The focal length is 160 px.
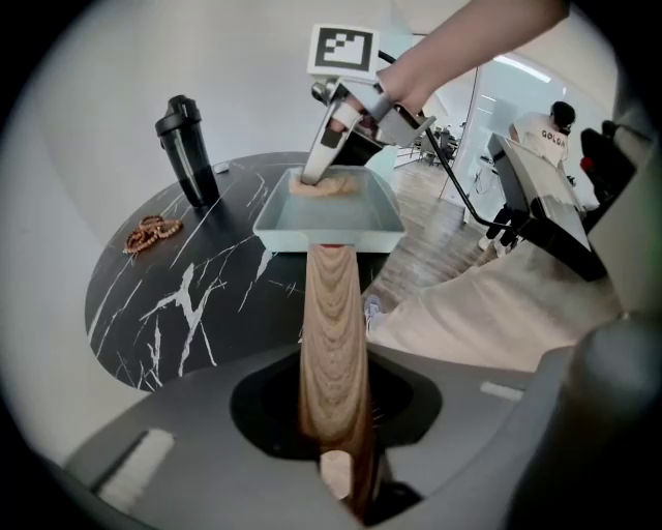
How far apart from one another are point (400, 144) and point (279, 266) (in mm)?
203

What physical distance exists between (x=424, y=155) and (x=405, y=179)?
2.165 m

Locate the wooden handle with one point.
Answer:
[333, 331]

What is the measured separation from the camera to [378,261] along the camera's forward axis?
0.169 metres

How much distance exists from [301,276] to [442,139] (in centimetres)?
504.1

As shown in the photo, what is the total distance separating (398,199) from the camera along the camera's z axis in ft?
5.799

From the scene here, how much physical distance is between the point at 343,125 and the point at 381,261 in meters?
0.155

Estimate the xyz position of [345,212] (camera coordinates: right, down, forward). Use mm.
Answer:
(23, -79, 229)

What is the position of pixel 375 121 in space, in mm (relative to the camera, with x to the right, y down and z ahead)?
(52, -165, 139)

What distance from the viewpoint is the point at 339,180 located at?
0.632ft

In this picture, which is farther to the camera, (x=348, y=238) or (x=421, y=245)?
(x=421, y=245)

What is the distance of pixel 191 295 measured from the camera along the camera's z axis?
133 mm

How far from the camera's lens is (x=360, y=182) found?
0.254m

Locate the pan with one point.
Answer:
(326,240)

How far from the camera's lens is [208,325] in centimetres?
11.6

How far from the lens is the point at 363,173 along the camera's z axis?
24.2 cm

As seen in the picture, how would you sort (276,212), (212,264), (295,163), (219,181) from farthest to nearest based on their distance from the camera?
(295,163) > (219,181) > (276,212) > (212,264)

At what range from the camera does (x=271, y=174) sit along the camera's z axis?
35.6cm

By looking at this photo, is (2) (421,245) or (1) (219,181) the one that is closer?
(1) (219,181)
